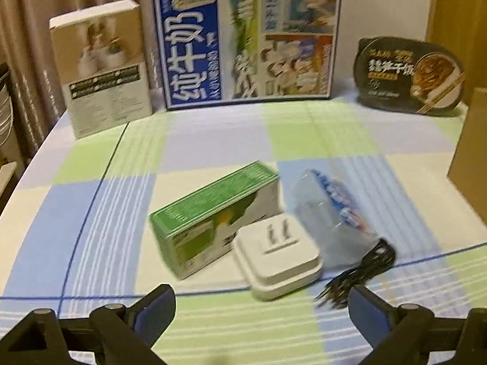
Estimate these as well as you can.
If the white plug adapter and the black noodle bowl at (411, 74) were each packed in a box cut exactly to size, which box would the black noodle bowl at (411, 74) go into, the bigger box or the smaller box?
the bigger box
If you stood in front of the camera, facing it, which way, right or left, would you turn your head to look straight at the black noodle bowl at (411, 74)?
left
Pushing the black noodle bowl at (411, 74) leftward: does that bring it nearer the image centre?
yes
